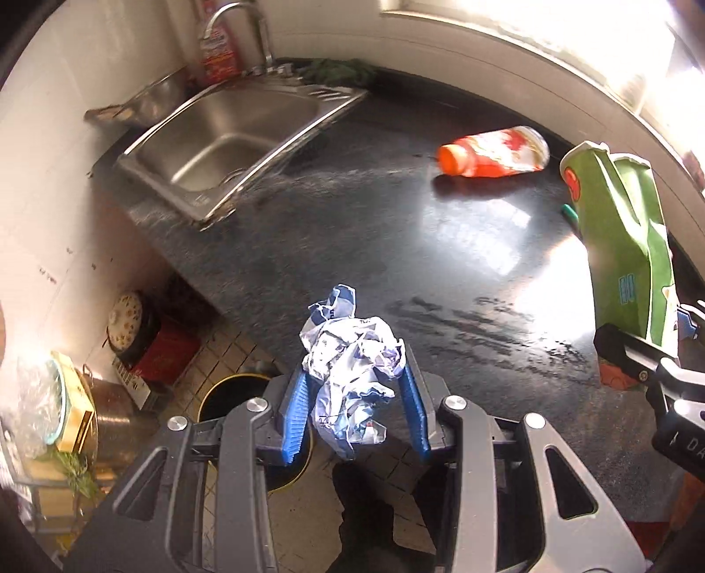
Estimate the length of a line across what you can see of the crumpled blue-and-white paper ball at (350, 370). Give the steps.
Actual size ≈ 3.8 cm
Opposite edges: (311, 378), (406, 360)
Size in pixels = √((406 - 311)² + (378 - 360)²) = 97 px
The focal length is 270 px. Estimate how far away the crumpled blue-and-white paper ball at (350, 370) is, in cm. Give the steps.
Depth = focal length · actual size / size in pixels = 270 · 3.8 / 97 = 10.6 cm
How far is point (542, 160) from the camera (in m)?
0.30
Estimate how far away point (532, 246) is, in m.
0.27
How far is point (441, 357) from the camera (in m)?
0.23
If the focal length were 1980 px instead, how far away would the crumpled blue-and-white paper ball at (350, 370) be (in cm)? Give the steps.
Depth = focal length · actual size / size in pixels = 1980 · 3.8 / 97 = 77.6 cm
